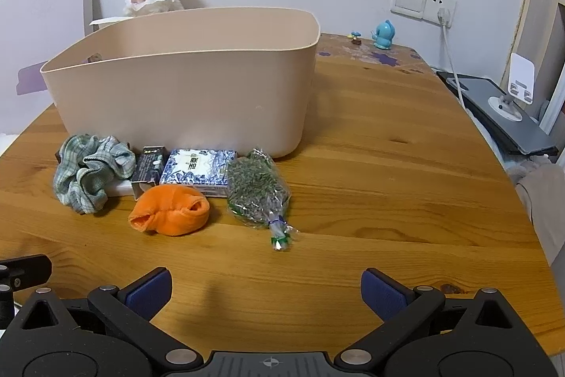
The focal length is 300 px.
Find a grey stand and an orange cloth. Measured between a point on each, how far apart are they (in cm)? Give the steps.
Grey stand: pixel (502, 109), depth ≈ 51.1 cm
Orange cloth: pixel (171, 215), depth ≈ 22.2 cm
Difference across the image ≈ 65.4 cm
Depth difference = 51.1 - 22.2 = 28.9 cm
Distance = sqrt(difference across the image^2 + depth difference^2) = sqrt(65.4^2 + 28.9^2) = 71.5 cm
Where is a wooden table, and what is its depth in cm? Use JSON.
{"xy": [391, 181], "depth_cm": 28.1}
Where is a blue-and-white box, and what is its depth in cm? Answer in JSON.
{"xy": [199, 171], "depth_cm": 25.2}
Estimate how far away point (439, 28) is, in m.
0.586
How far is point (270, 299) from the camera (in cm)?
19.7
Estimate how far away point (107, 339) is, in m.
0.057
